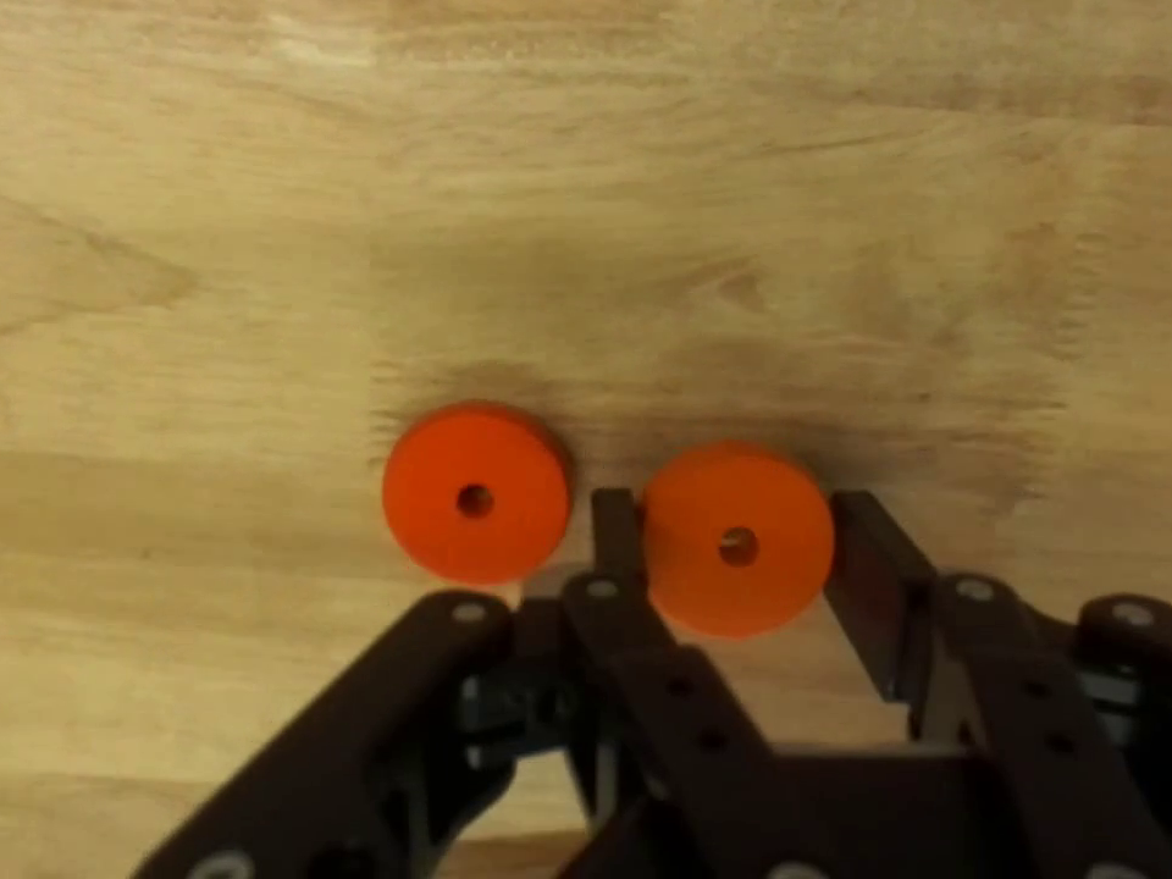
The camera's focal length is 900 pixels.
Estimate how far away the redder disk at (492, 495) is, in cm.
17.1
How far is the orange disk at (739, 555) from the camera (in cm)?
16.4
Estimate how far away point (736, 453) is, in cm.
15.8
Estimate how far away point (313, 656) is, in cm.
19.1
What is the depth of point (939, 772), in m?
0.09
